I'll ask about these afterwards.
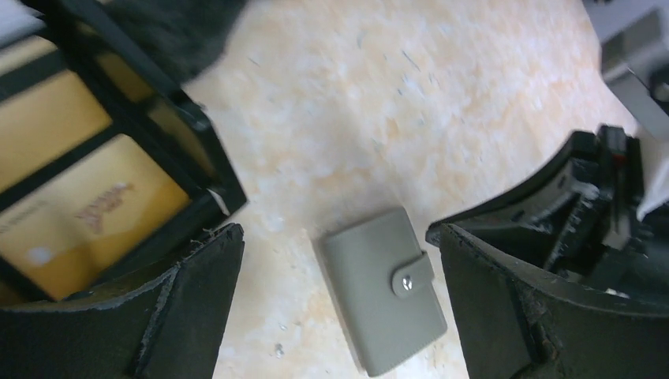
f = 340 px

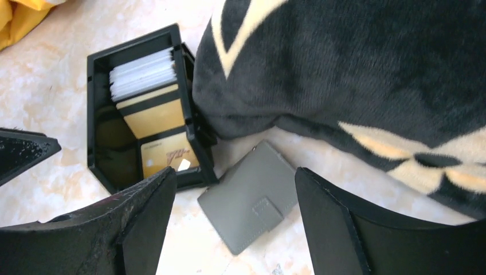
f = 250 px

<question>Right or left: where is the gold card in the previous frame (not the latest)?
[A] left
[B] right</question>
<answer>[A] left</answer>
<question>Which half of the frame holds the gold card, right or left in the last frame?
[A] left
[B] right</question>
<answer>[A] left</answer>
